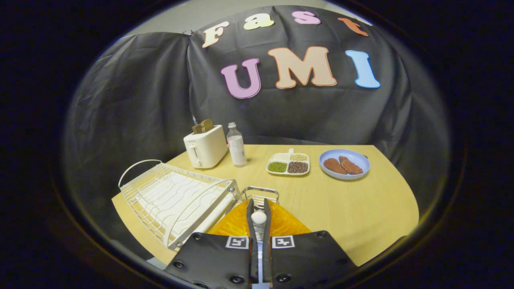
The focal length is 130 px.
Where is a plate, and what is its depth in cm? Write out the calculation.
Position in the image: (282, 157)
Opposite edges: (268, 161), (309, 161)
Size in the image = 309 - 268 = 41 px
Physical size ~ 16.3 cm
Depth = focal length * physical size / size in the image = 130 * 16.3 / 41 = 51.7 cm
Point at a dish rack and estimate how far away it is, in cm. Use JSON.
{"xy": [179, 199], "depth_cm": 37.2}
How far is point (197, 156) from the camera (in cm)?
53.7
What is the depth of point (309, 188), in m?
0.366
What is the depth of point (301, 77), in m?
0.618
